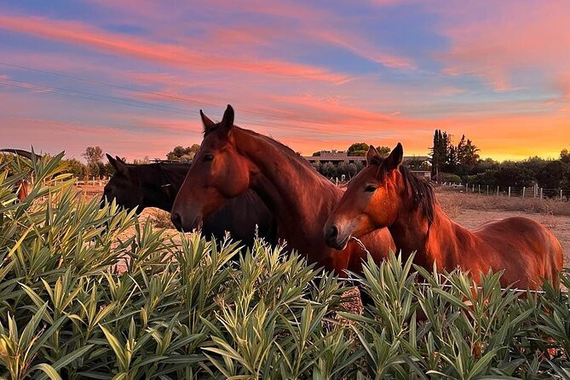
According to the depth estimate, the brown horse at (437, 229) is 10.5 feet from the camera.
